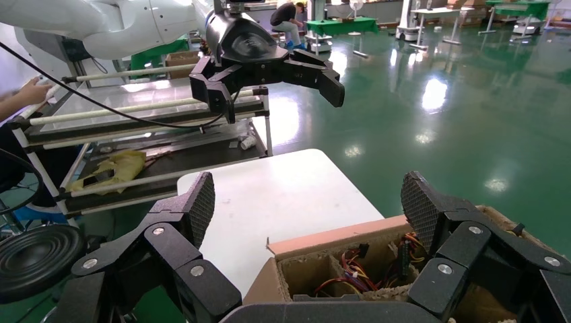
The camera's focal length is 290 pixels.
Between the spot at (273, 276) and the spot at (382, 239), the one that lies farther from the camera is the spot at (382, 239).
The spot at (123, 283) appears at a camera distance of 4 in.
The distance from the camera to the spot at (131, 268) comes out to 4 in.
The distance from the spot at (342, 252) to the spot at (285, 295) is 5 in.
